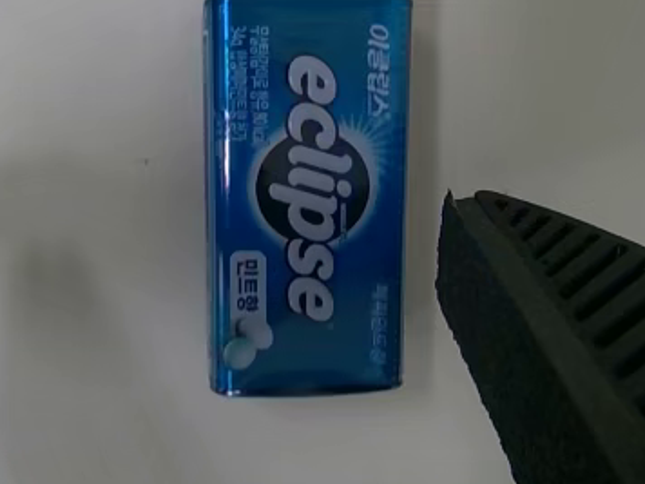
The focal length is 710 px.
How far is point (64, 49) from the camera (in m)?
0.15
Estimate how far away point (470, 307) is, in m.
0.10
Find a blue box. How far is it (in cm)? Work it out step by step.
Location: (305, 71)
Endpoints: (207, 195), (404, 195)
Size in the image = 404 - 207 = 197 px
Physical size ≈ 3.8 cm
Depth = focal length · physical size / size in the image = 710 · 3.8 / 197 = 13.7 cm
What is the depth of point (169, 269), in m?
0.15
